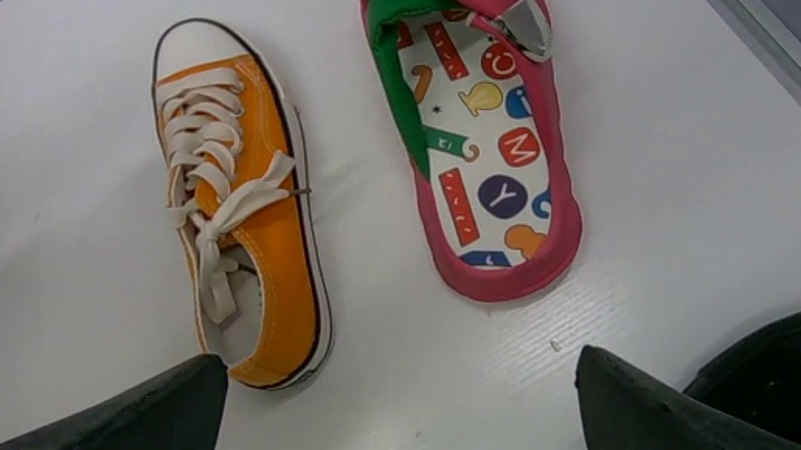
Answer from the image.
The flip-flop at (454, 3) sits 23.5 cm from the gripper's fingertips.
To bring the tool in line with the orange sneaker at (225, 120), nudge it left.
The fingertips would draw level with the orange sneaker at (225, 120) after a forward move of 22.0 cm.
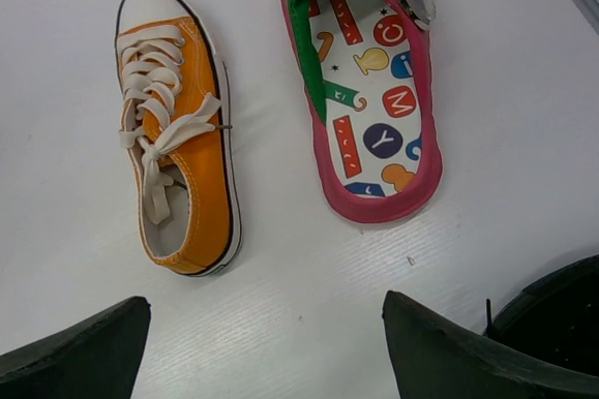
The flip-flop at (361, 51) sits 22.6 cm from the gripper's fingertips.
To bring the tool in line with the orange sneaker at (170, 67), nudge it left.
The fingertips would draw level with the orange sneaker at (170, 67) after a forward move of 21.6 cm.
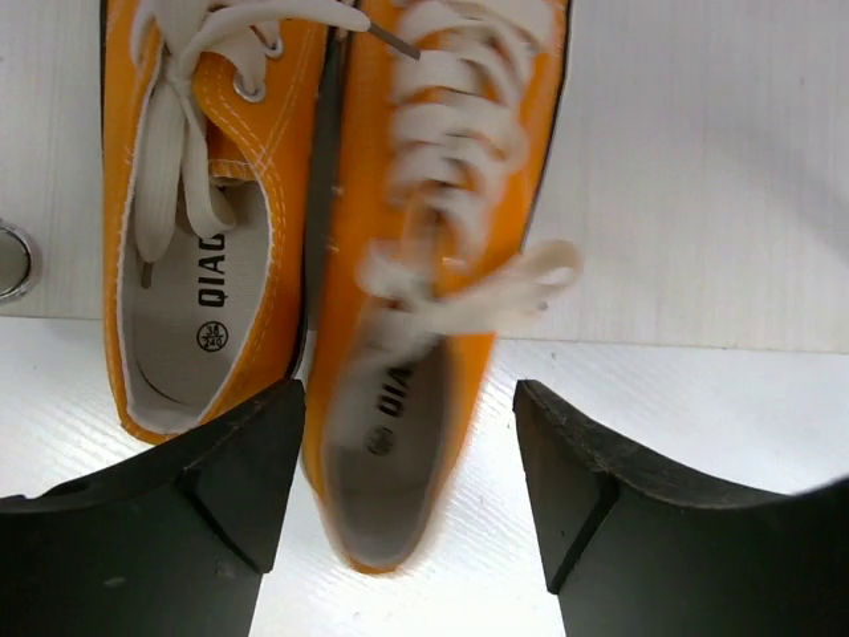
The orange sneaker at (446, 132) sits 7.2 cm from the gripper's fingertips.
